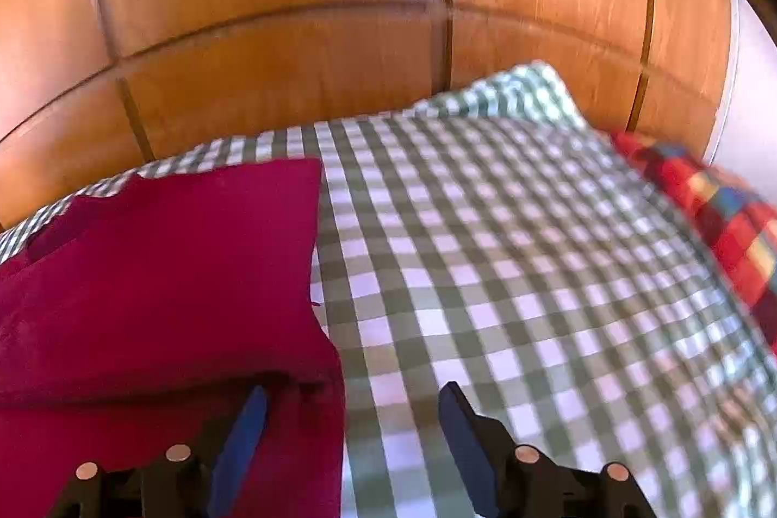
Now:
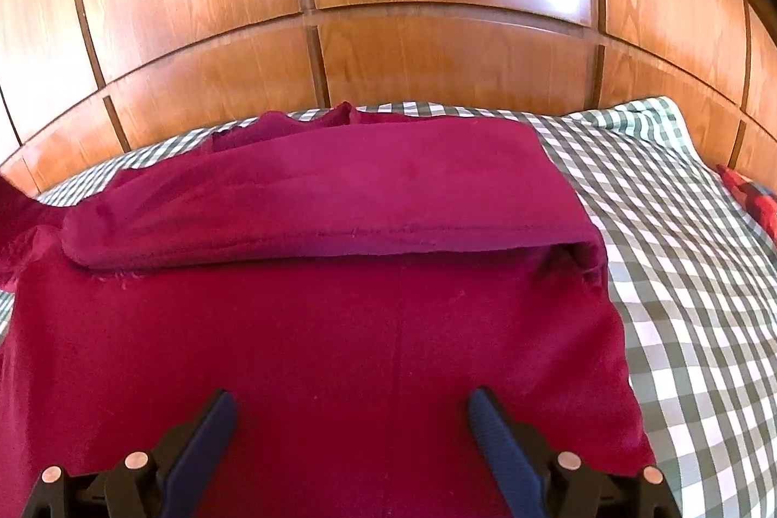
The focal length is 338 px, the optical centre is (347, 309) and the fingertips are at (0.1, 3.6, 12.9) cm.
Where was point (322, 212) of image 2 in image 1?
[56, 359]
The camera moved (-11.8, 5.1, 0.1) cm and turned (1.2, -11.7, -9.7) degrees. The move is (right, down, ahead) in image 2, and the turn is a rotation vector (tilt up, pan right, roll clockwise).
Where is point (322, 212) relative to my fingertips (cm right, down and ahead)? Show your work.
Same point in image 1: (56, 359)
Lens distortion: too large to triangulate
Depth ≈ 15.9 cm
Right of the camera = (x − centre x) × depth ÷ focal length = (322 − 347) × 15.9 ÷ 338 = -1.2 cm
Down from the camera = (y − centre y) × depth ÷ focal length = (212 − 309) × 15.9 ÷ 338 = -4.6 cm
From the fingertips = (right, down, depth) − fingertips = (-1.2, -4.6, 15.9) − (0.1, 3.6, 12.9) = (-1.3, -8.2, 3.0) cm
Between the fingers? no
